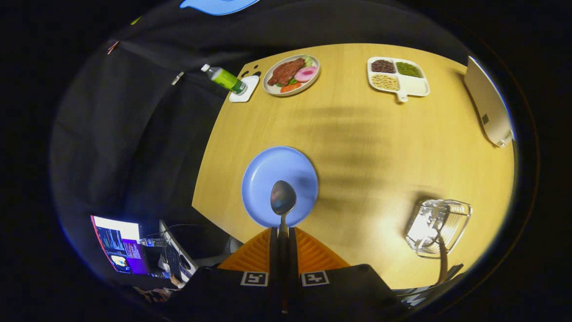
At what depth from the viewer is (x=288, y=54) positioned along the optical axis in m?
0.538

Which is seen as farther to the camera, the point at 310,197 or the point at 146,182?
the point at 146,182

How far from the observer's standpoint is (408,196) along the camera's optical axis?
229mm

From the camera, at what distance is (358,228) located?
262mm

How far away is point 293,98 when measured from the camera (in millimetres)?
440

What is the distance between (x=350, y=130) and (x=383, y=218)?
220 millimetres

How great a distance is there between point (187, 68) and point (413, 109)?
3.697 feet

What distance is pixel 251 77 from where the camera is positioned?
58.7 cm

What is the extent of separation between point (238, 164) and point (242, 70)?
595 mm

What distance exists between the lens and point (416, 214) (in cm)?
20.5

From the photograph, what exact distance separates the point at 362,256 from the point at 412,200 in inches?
6.24

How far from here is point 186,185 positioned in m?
0.845

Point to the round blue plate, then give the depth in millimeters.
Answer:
(261, 179), 401 millimeters

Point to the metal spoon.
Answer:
[282,199]

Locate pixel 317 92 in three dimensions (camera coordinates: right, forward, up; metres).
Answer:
(0.087, 0.403, 0.218)

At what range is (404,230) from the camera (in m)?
0.211

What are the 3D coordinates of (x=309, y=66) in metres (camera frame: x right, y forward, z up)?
(0.077, 0.437, 0.355)

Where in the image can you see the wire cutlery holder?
[437, 226]

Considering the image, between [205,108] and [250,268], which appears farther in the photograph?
[205,108]

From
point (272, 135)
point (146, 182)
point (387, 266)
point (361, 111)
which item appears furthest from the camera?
point (146, 182)
